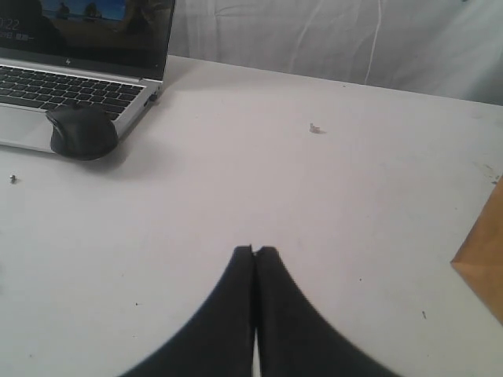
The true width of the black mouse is 69 mm.
